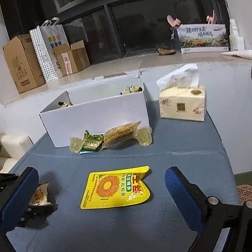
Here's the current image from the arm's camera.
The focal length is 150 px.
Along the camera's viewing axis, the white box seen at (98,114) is 36.5 centimetres out.
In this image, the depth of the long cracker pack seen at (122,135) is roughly 33.5 centimetres.
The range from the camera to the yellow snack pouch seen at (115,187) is 25.0 centimetres.
